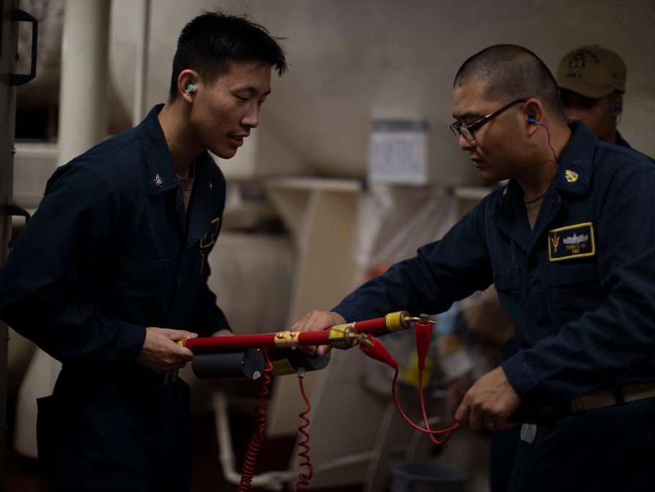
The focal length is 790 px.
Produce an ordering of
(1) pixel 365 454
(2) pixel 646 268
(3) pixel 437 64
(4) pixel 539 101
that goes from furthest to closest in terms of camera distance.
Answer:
(1) pixel 365 454
(3) pixel 437 64
(4) pixel 539 101
(2) pixel 646 268

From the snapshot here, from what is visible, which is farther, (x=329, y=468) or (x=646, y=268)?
(x=329, y=468)

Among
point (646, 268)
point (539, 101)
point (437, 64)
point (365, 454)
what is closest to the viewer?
point (646, 268)

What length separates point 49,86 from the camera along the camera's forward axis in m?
4.30

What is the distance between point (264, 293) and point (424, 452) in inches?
66.6

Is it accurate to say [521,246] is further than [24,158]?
No

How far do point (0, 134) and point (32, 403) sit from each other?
215 centimetres

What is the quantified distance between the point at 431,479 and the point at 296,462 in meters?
0.80

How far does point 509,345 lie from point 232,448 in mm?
2445

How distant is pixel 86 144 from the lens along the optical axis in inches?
107

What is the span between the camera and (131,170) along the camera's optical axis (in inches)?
65.5

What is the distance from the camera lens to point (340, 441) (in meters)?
3.98

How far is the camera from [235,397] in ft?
15.8

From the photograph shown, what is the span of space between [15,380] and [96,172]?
3040mm

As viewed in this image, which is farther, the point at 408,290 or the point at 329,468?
the point at 329,468

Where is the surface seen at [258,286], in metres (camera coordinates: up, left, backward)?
(-0.25, 0.43, -4.90)

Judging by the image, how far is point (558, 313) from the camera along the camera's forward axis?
1.62 meters

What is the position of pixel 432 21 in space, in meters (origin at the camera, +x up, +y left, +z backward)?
(0.90, -0.42, -3.17)

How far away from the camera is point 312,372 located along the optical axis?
4456mm

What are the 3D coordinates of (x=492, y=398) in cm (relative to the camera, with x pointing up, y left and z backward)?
(-28, -30, -143)

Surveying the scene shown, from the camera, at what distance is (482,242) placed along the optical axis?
1.92 m

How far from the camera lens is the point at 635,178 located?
1.50 meters

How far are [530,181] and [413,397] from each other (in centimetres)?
210
